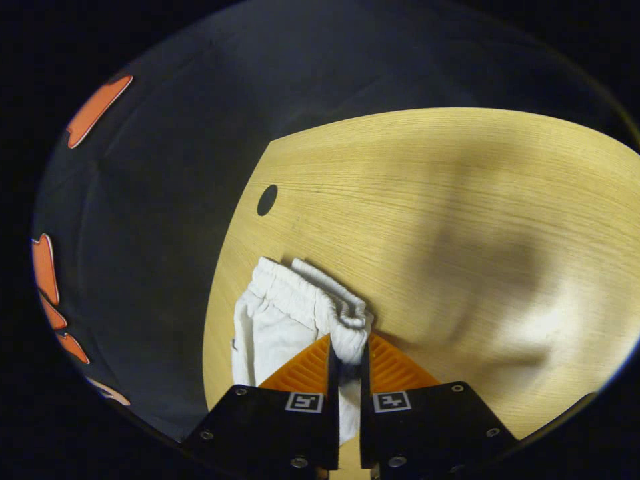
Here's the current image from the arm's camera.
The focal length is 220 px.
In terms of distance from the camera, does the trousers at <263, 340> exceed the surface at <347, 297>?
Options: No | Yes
Yes
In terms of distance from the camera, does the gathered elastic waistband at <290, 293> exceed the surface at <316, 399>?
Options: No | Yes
Yes
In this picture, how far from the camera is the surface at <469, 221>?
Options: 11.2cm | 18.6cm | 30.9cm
11.2cm
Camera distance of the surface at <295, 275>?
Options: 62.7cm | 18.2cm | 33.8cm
18.2cm
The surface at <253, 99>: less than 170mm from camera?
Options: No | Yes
No
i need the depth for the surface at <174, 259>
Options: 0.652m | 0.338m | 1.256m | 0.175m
0.338m
